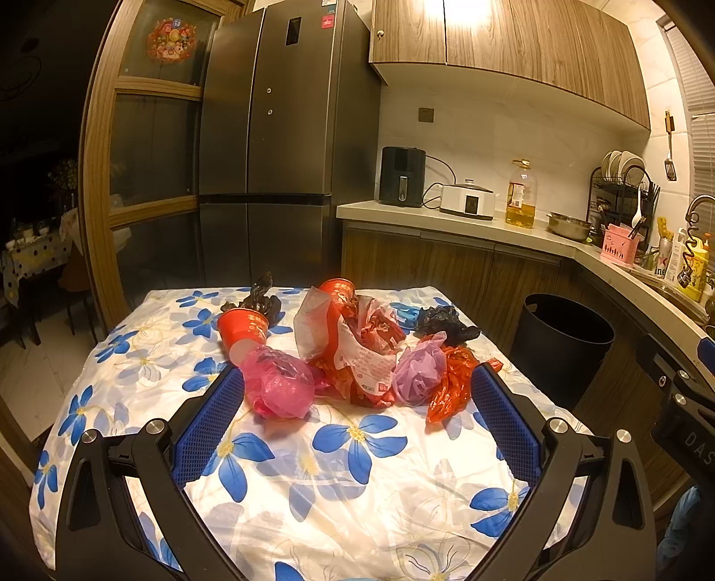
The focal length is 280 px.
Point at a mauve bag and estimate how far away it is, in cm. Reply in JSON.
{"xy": [420, 371], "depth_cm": 31.7}
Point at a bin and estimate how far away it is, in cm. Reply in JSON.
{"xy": [559, 344], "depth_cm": 37.5}
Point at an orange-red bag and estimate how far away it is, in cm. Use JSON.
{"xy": [452, 380], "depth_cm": 32.3}
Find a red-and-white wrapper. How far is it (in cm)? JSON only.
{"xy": [362, 353], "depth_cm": 28.3}
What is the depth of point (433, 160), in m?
1.379
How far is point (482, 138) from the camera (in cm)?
125.0
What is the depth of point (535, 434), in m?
0.064
